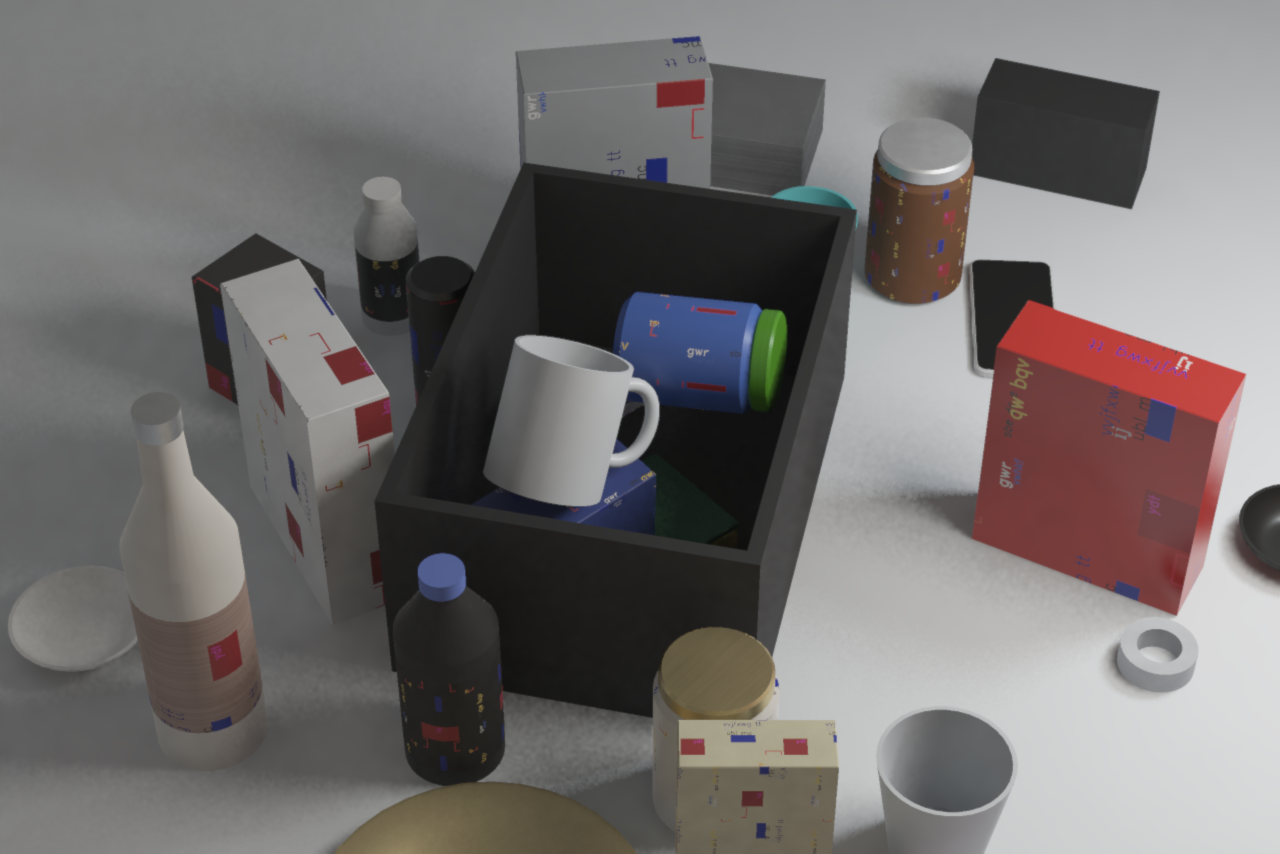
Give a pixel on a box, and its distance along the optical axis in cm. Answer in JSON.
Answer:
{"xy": [1104, 455], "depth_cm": 174.0}

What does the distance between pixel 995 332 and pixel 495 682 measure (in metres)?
0.59

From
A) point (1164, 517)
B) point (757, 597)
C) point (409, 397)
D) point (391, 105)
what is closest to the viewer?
point (757, 597)

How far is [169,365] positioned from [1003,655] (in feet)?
2.33

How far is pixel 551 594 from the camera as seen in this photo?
65.74 inches

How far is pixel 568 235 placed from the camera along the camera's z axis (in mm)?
1943

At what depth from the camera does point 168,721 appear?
167.2cm

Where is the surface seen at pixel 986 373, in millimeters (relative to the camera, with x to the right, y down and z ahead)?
(276, -43, 1986)

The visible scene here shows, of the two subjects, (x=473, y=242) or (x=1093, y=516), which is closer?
(x=1093, y=516)

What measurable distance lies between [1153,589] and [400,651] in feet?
1.83

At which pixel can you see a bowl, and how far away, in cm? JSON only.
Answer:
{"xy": [74, 619], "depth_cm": 179.5}

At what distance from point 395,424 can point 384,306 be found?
0.365ft

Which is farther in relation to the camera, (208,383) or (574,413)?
(208,383)

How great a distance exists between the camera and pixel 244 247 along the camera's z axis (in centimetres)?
192.8

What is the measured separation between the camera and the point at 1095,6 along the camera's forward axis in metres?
2.38

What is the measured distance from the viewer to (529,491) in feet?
5.52

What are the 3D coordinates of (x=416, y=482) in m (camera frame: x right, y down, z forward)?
(-0.153, 0.038, 1.706)

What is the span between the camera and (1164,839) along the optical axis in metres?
1.66

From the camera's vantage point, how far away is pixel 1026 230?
2.13 metres
